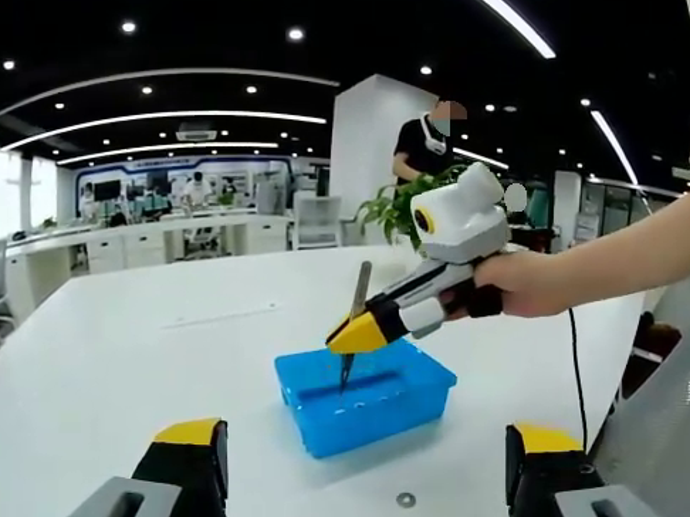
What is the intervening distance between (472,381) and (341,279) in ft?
1.720

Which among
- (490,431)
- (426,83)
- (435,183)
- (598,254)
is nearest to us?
(598,254)

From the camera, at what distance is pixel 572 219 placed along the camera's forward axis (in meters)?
4.406

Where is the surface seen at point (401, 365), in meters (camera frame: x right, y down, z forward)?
(0.072, 0.140, 0.368)

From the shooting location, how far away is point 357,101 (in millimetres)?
3362

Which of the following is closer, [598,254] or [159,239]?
[598,254]

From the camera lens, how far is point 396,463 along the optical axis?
0.739ft

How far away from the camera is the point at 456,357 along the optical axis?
420 mm

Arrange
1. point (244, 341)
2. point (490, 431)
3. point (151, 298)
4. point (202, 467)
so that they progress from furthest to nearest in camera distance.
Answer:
point (151, 298) → point (244, 341) → point (490, 431) → point (202, 467)

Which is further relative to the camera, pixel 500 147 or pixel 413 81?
pixel 500 147

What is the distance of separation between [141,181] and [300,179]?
3097 mm

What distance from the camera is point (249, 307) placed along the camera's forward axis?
608 millimetres

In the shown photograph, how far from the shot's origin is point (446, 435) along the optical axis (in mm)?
259

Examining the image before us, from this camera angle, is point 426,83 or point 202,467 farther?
point 426,83

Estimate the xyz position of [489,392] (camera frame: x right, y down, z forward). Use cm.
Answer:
(18.3, 17.1, 32.4)

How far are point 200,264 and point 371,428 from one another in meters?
0.907

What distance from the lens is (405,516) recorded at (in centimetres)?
16.6

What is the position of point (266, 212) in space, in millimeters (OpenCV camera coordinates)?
(-932, -549, 3428)

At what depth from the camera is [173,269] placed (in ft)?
2.979

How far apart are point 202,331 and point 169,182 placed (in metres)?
5.440

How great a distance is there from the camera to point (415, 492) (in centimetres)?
19.0

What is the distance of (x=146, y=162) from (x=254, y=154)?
7.093 feet

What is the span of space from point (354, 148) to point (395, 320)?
136.15 inches
